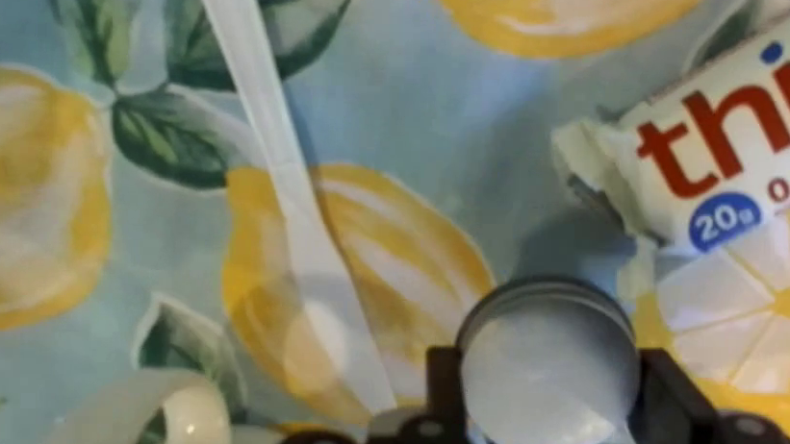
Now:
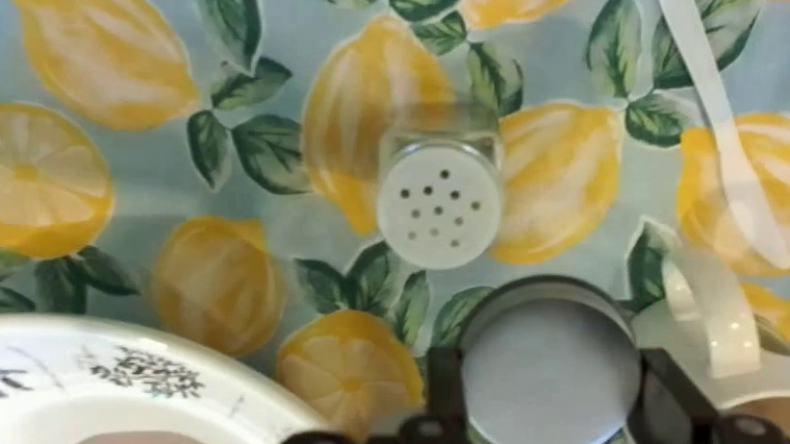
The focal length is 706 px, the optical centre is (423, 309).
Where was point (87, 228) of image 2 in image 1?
out of view
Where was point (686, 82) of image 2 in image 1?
[225, 84]
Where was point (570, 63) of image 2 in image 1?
[27, 2]
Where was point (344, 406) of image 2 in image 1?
out of view
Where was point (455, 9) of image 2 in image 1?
out of view
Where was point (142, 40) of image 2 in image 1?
out of view
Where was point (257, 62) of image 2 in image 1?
out of view
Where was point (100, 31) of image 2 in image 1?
out of view
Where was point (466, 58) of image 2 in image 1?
out of view
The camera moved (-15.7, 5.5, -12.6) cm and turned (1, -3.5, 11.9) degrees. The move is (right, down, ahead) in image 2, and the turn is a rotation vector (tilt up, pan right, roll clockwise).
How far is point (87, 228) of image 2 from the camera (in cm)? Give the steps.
In image 1: out of view, so can't triangulate
Depth: about 34.1 cm
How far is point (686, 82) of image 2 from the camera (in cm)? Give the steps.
In image 1: (225, 84)
Lens distortion: small
With the camera's turn undone = (225, 84) rotated by (-1, 3.5, -11.9) degrees = (232, 141)
Disparity in x = 232 - 686 = -454 px
Pixels from centre = 232 - 423 = -191 px
Depth = (focal length * move right - pixels from centre * move ahead) / disparity = (706 * (-15.7) - (-191) * (-12.6)) / (-454) = (-11084.2 - 2406.6) / (-454) = -13490.8 / (-454) = 29.7 cm
